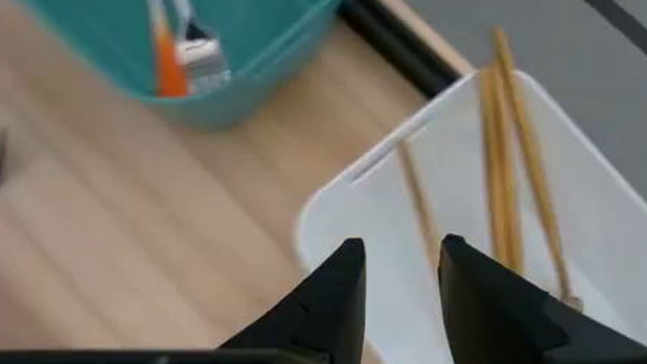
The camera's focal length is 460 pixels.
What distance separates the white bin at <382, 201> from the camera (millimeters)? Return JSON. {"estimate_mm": 272}
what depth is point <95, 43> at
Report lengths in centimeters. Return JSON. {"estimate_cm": 29}
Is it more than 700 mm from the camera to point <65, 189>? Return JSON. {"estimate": false}
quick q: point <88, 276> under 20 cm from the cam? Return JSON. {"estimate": false}
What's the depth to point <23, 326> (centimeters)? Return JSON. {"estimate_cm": 26}
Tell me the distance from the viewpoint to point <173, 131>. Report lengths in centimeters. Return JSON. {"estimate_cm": 28}
